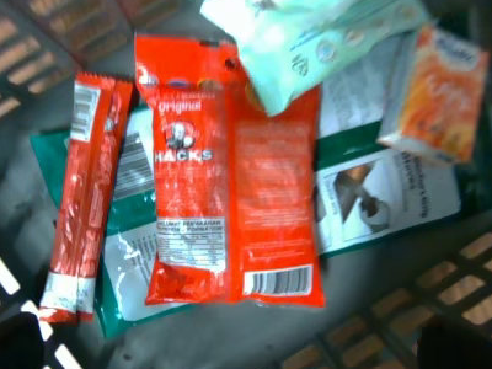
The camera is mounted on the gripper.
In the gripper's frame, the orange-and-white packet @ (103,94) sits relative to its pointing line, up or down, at 2 centimeters up.
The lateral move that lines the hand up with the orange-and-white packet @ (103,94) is 7 centimeters to the left.
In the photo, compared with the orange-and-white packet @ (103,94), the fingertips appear lower.
